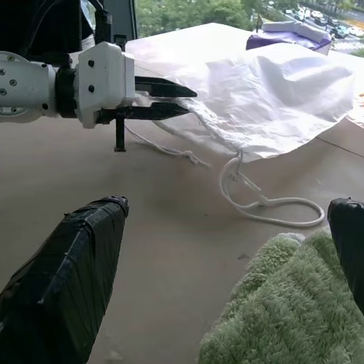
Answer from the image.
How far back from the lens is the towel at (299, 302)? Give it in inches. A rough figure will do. 6 in.
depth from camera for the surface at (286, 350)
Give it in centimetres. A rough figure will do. I'd estimate 13 cm.
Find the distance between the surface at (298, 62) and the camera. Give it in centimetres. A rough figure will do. Looks like 38 cm.
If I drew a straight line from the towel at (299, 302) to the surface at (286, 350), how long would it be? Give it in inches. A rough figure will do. They're about 1 in apart.
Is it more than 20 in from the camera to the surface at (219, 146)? No
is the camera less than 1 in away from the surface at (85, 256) No
